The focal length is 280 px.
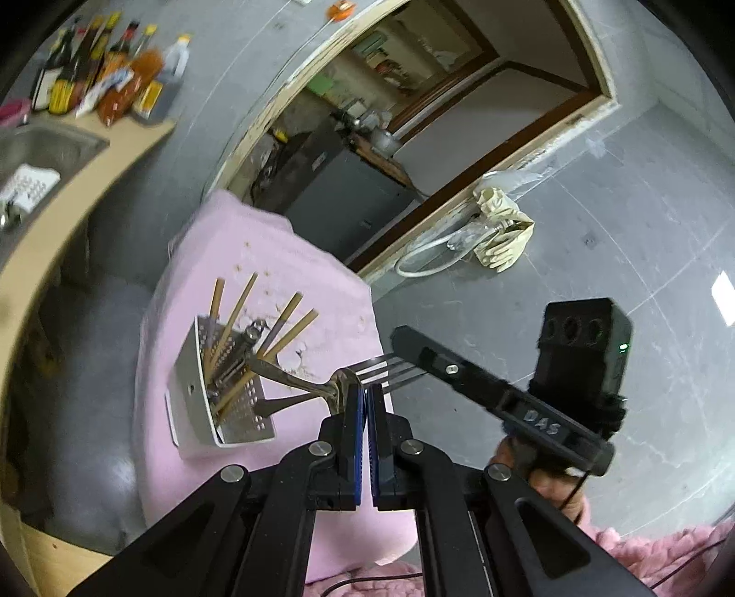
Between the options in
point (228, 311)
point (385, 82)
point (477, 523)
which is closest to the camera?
point (477, 523)

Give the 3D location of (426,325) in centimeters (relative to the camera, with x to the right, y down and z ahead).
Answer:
(24.1, 1.9, 105.4)

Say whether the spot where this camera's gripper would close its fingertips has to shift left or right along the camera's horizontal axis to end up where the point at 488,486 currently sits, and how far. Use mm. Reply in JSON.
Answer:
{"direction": "right", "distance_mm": 34}

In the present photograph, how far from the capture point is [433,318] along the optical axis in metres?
1.041

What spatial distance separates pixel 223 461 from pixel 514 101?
73.59 inches

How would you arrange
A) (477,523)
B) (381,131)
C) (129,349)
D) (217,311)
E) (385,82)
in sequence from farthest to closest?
1. (385,82)
2. (381,131)
3. (129,349)
4. (217,311)
5. (477,523)

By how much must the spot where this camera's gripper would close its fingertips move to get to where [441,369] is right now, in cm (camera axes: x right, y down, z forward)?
(4.3, -0.8, 2.0)

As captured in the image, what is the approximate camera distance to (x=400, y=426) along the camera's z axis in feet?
0.303

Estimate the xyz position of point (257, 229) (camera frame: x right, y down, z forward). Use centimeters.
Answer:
(-22.2, -19.1, 54.4)

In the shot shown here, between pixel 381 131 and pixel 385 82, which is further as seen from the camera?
pixel 385 82

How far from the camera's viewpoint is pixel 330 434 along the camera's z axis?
0.089m

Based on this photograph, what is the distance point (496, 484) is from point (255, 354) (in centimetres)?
24.2

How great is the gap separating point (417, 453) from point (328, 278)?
613 mm

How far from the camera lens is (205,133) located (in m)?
0.562

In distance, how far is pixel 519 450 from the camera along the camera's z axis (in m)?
0.161

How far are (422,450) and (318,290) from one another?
0.562 meters

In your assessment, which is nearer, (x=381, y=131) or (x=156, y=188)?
(x=156, y=188)

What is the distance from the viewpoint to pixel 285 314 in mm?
257

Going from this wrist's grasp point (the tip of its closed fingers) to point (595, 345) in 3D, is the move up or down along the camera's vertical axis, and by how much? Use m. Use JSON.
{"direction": "up", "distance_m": 0.019}

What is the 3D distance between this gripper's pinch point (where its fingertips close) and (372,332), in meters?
0.568

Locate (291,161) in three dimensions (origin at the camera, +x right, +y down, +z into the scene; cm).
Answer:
(-40.7, -90.8, 139.9)

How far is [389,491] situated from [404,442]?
18 mm

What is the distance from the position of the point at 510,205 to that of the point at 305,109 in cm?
152.9

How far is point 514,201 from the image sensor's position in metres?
0.890

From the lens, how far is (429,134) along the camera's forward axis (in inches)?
58.21

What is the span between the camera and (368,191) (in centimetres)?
122.9

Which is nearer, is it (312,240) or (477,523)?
(477,523)
